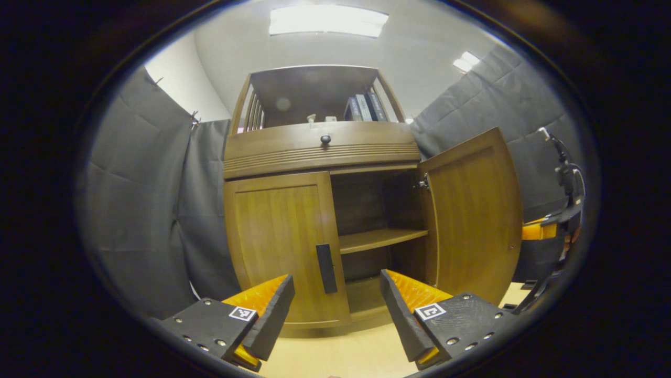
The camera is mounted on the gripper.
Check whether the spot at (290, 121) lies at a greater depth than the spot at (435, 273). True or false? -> true
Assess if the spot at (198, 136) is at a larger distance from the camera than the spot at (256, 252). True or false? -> true
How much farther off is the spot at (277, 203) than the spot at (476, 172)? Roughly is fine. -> 129 mm
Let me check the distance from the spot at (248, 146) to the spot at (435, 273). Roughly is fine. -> 710 mm
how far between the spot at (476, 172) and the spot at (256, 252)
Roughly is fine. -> 564 mm
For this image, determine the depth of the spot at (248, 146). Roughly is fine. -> 430 mm
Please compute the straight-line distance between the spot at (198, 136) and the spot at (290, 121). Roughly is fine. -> 880 mm
